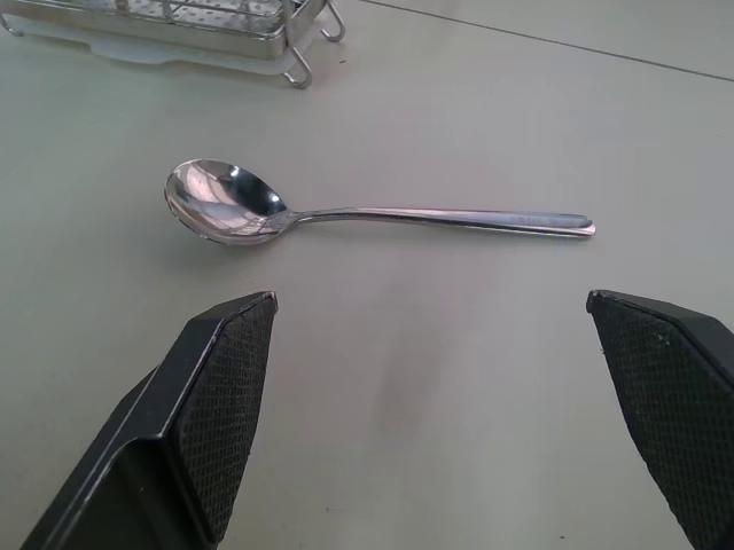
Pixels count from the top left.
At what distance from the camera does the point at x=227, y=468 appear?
0.072 m
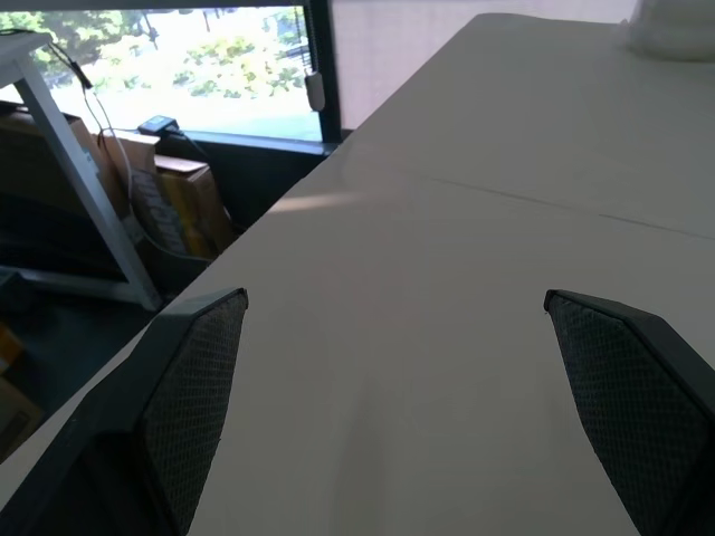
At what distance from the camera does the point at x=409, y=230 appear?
0.266 m
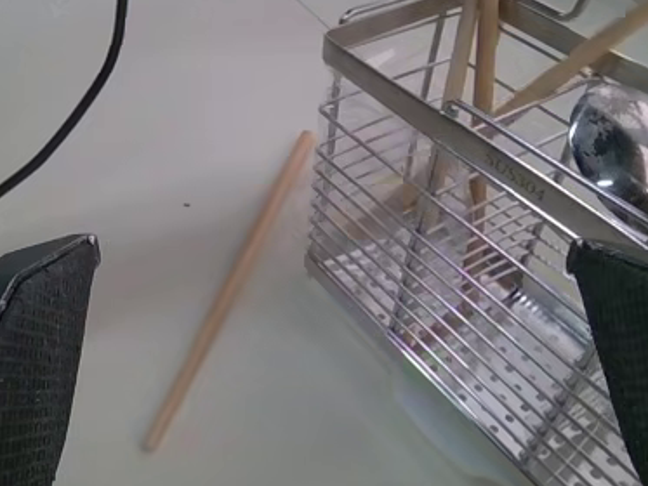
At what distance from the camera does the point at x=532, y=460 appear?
0.289 m
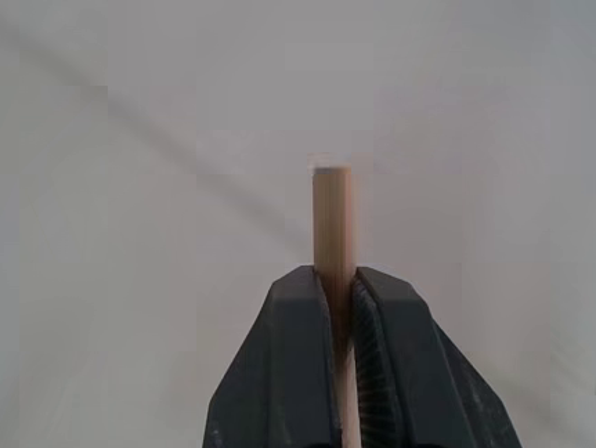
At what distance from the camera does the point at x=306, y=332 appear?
0.072 m
